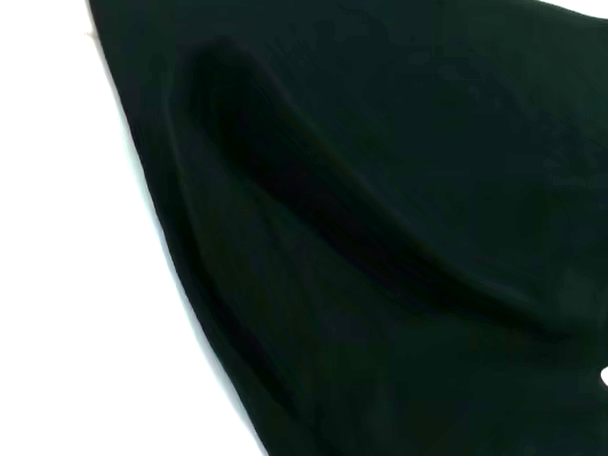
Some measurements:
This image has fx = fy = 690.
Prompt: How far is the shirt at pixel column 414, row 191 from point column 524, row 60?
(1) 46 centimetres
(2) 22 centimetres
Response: 2

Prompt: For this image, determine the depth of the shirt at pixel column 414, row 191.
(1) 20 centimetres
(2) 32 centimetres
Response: 2

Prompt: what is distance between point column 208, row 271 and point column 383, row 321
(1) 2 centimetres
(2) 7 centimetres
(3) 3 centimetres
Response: 2

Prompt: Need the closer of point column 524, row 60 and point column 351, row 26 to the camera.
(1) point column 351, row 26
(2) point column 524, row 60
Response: 1

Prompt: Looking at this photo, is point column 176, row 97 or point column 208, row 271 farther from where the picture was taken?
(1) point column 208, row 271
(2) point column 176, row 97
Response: 2

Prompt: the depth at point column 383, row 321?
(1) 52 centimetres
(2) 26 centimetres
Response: 2

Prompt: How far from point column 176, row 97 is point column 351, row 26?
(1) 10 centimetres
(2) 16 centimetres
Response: 2

